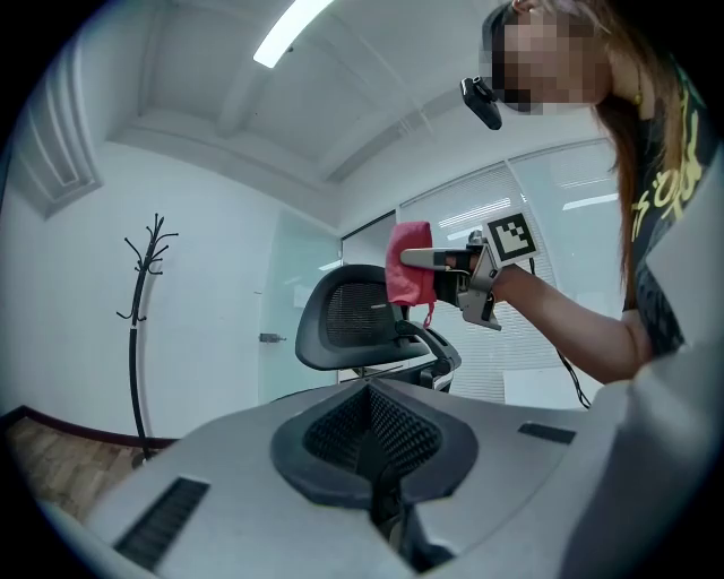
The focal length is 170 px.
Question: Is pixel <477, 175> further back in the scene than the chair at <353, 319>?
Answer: yes

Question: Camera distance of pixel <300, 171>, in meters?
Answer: 2.059

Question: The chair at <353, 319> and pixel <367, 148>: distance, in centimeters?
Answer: 272.8

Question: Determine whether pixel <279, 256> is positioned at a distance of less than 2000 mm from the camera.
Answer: yes

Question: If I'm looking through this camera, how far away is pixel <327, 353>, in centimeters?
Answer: 23.6

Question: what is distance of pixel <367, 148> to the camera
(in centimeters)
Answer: 203.2

